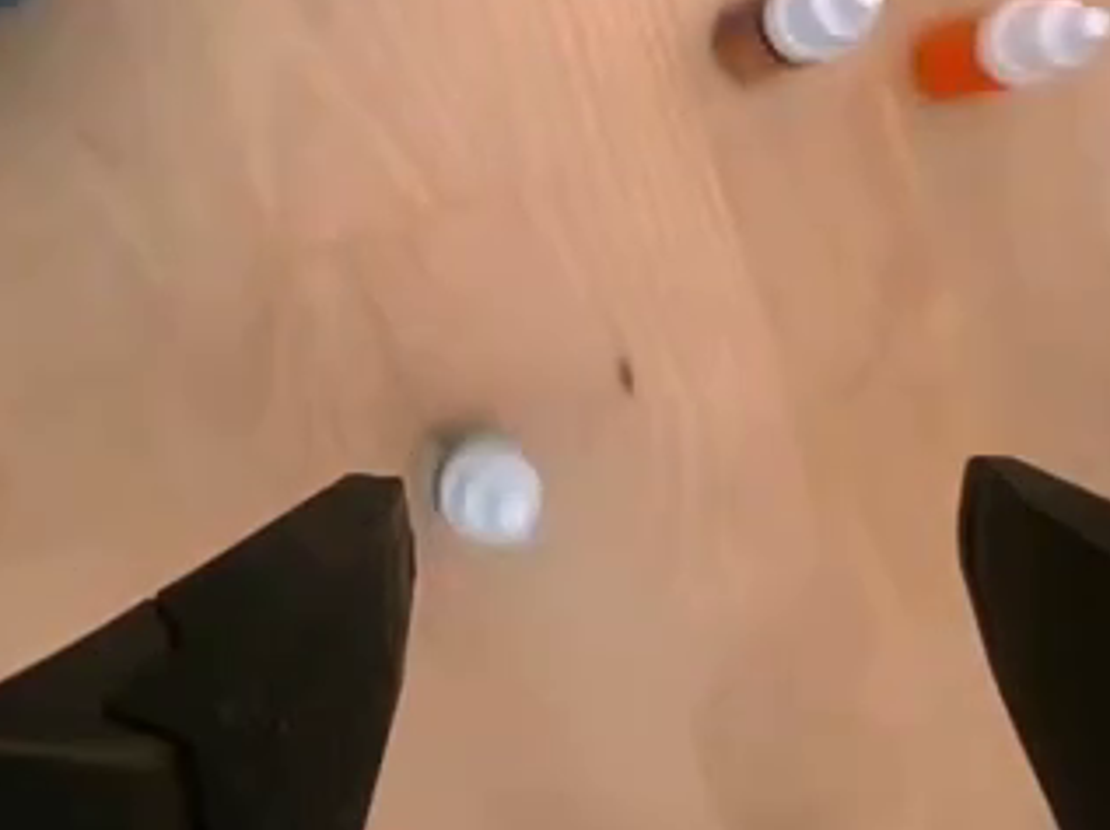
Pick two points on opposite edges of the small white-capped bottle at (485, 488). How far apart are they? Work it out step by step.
Actual span ≈ 2.0 cm
Opposite edges: (436, 479), (539, 500)
Span in the image = √((539 - 436)² + (500 - 479)²) = 105 px
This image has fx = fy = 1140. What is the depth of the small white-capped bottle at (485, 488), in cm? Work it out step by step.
Depth = focal length · actual span / span in the image = 1140 · 2.0 / 105 = 21.7 cm
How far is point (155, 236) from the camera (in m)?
0.21
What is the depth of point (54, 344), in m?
0.21
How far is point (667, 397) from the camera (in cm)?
24.3
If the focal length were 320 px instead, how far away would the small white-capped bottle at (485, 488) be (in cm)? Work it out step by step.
Depth = focal length · actual span / span in the image = 320 · 2.0 / 105 = 6.1 cm
